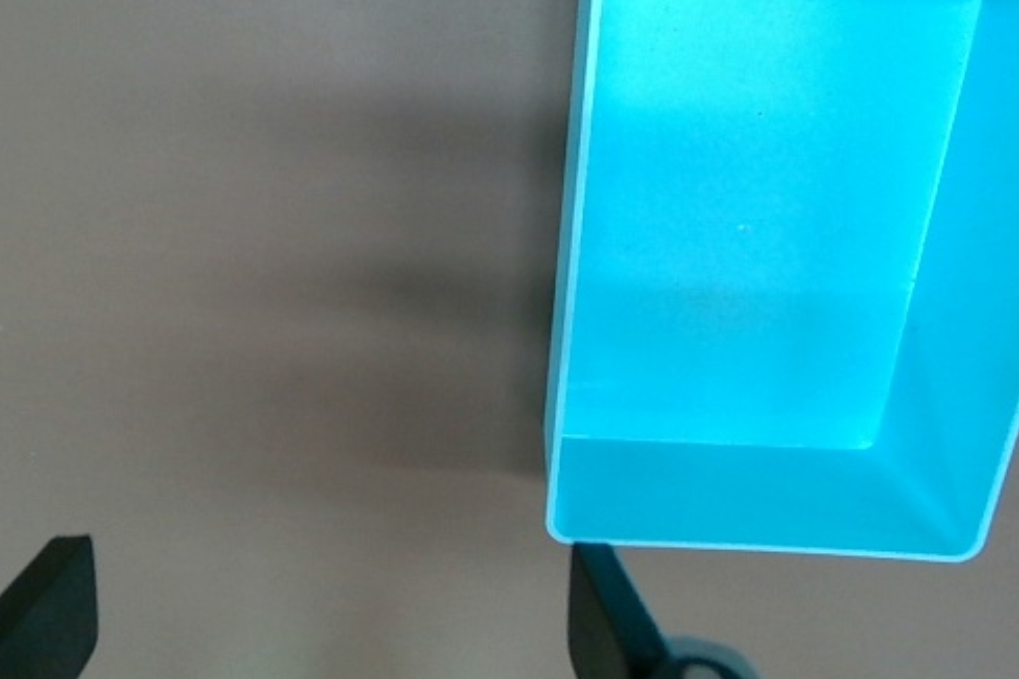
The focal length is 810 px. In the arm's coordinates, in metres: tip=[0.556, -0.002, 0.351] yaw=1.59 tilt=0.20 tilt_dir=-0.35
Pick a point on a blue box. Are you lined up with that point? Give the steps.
Blue box: pixel (809, 285)
Going straight down, the gripper lands at: (410, 194)
Offset right in the image: about 0.248 m
Offset up in the image: about -0.058 m
Image right, in the arm's axes = (cos(yaw), sin(yaw)) = (cos(1.59), sin(1.59)) = (-0.019, 1.000)
Image up, in the arm's axes = (-sin(yaw), cos(yaw)) = (-1.000, -0.019)
Move = offset right * image right + offset up * image up = 0.248 * (-0.019, 1.000) + (-0.058) * (-1.000, -0.019) = (0.053, 0.249) m
Goal = tip + move = (0.556, -0.002) + (0.053, 0.249) = (0.609, 0.247) m
Length of the move = sqrt(0.053^2 + 0.249^2) = 0.255 m
Lined up (within 0.02 m)? 0.255 >= 0.02, so no
